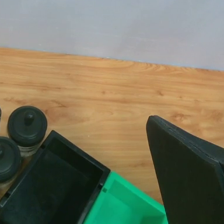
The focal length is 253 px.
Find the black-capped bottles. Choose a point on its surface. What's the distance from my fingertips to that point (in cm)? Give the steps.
Where the fingertips would meet: at (73, 118), depth ≈ 14.9 cm
Black-capped bottles: at (4, 158), depth ≈ 35.8 cm
Ahead = object depth - fingertip depth = 35.8 - 14.9 = 20.9 cm
Right of the fingertips ≈ -9.9 cm
Down from the fingertips ≈ 8.4 cm
Straight-line distance = √(ahead² + right² + down²) = √(20.9² + (-9.9)² + 8.4²) = 24.6 cm
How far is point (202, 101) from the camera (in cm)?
64.6
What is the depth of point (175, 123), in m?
0.593
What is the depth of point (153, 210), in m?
0.422
